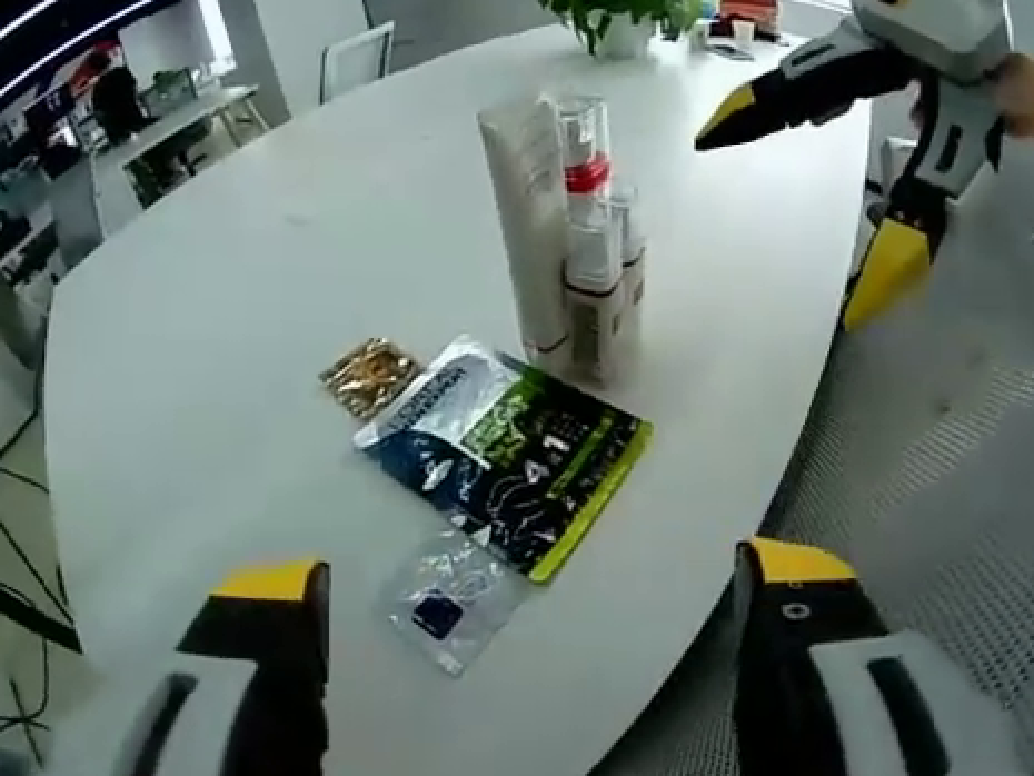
Let's figure out how wide the gold packet located at 376,370 is.
[A] 0.060 m
[B] 0.105 m
[C] 0.321 m
[D] 0.184 m
A
How far away from the viewer does the gold packet located at 376,370 sit?
[A] 0.206 m
[B] 0.575 m
[C] 0.345 m
C
